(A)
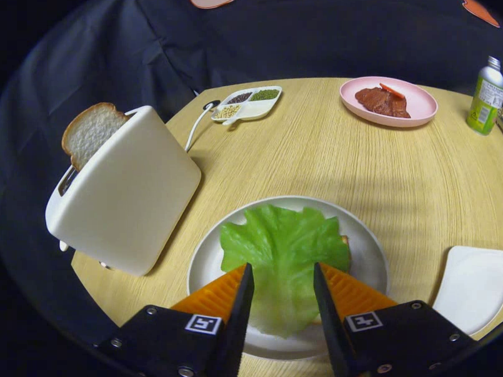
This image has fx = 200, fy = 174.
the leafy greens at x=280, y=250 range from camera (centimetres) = 16.9
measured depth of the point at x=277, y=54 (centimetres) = 57.6
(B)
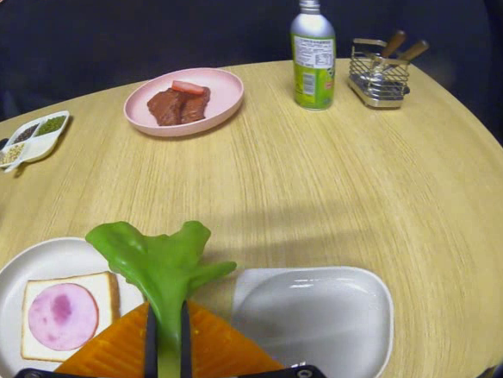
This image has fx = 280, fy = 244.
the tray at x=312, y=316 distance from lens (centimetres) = 20.6
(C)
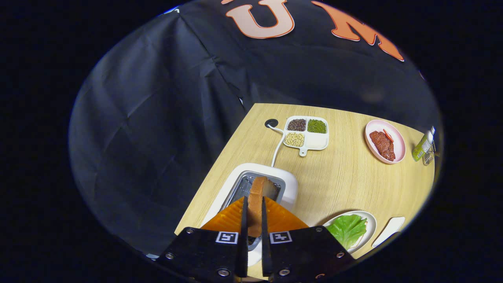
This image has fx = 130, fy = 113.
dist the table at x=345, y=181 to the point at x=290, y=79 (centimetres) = 60.7
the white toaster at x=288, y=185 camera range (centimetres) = 18.1
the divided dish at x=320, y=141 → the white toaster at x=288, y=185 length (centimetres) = 27.5
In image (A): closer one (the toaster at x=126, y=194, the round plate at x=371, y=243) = round plate
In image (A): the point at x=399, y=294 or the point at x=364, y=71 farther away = point at x=364, y=71
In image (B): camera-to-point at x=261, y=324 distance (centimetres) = 20.3
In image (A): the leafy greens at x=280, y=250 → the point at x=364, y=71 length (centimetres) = 63.9
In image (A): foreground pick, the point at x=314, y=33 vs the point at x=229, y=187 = point at x=229, y=187
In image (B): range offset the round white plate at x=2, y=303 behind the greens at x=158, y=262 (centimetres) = 3.4
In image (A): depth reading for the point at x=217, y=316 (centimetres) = 8.0
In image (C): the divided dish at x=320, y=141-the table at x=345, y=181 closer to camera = table
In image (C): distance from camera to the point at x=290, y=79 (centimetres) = 58.4
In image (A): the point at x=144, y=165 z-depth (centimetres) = 22.7
